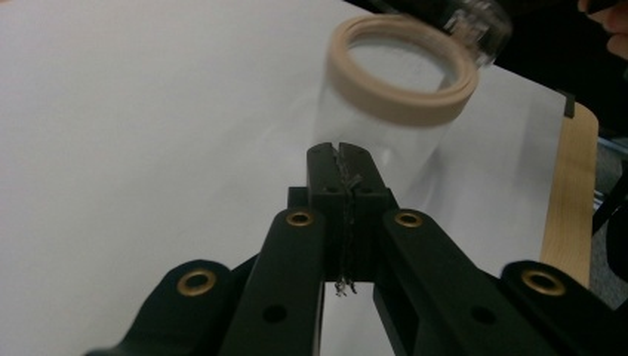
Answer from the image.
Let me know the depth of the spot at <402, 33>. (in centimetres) I'd say 20 cm.
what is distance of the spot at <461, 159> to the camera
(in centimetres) It's roughly 27 cm from the lens.
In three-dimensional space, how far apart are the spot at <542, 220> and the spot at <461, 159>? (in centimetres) Roughly 7 cm in a straight line.
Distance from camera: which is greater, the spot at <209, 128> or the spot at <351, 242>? Probably the spot at <209, 128>.
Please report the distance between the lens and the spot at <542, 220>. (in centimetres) The camera is 24 cm from the spot at <542, 220>.
